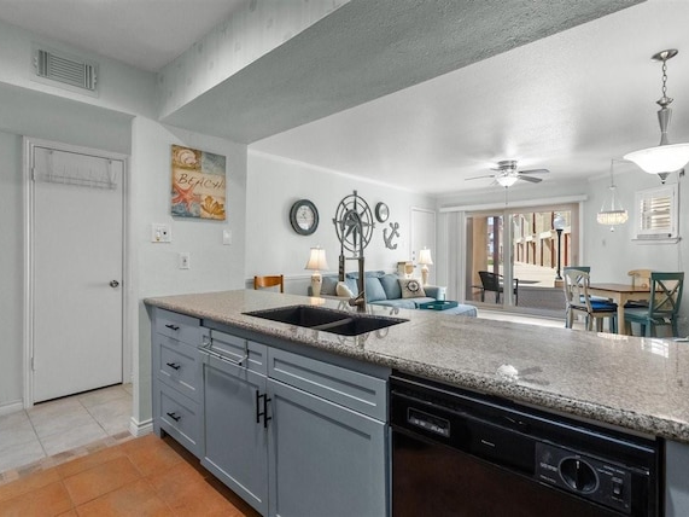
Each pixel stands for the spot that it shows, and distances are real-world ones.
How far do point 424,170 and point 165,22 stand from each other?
13.1ft

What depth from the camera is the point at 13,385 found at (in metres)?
2.79

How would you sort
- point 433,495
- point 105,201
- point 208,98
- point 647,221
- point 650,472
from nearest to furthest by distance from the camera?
point 650,472
point 433,495
point 208,98
point 105,201
point 647,221

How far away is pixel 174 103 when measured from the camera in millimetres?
2234

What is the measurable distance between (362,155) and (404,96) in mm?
1714

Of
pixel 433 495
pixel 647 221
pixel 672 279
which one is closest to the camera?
pixel 433 495

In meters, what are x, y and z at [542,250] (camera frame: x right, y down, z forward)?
(3.66, -0.14, 6.98)

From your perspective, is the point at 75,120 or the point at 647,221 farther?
the point at 647,221

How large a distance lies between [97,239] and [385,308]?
2529 mm

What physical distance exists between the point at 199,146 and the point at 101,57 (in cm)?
70

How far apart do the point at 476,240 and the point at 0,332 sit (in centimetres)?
696

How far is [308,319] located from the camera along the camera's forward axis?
212 centimetres

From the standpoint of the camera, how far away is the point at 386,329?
150 cm

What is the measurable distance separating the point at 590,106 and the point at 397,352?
2943mm

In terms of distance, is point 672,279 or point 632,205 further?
point 632,205

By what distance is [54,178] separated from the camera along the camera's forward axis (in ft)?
9.60

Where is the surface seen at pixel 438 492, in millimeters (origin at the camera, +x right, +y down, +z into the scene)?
(251, 621, 1008)

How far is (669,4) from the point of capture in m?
1.76

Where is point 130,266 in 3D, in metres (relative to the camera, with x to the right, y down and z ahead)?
(-1.37, 0.05, 2.45)

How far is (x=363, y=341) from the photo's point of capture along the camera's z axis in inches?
50.1

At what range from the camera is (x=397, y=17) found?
52.8 inches

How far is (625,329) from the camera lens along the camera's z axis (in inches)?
172

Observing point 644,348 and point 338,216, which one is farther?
point 338,216
